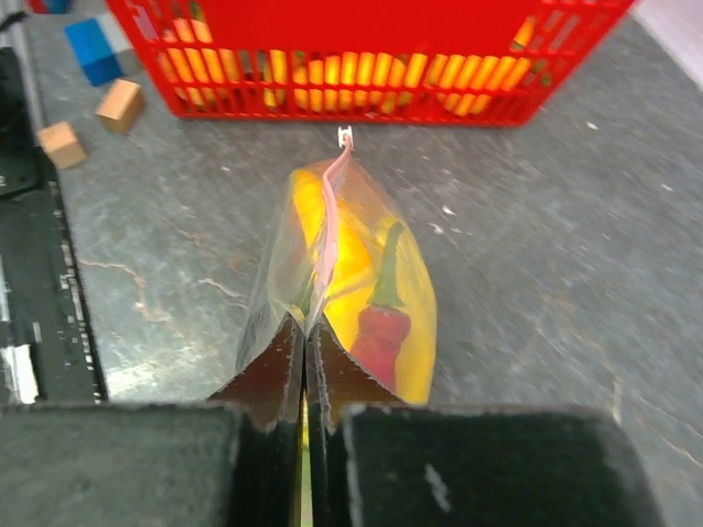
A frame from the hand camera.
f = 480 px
> Tell me the distance from the viewpoint to pixel (375, 168). Answer in a sentence.
I'd estimate 492 mm.
> What's the 3D distance pixel (51, 42) to pixel (253, 180)? Tell me briefly.
roughly 310 mm
> How far away does pixel (555, 177) sit from the point where this was shot? Tell me briefly.
Looks like 508 mm.
